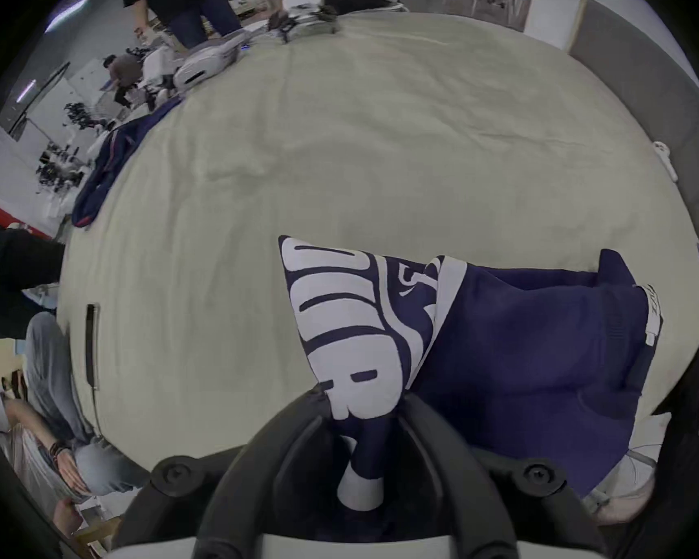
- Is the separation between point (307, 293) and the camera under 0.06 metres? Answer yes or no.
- no
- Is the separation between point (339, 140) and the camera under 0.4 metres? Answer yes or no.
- yes
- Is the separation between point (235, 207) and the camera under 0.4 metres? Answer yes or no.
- yes
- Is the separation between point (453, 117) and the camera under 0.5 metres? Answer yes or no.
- yes
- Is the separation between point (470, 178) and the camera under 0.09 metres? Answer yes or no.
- no
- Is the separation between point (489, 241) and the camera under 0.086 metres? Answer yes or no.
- no
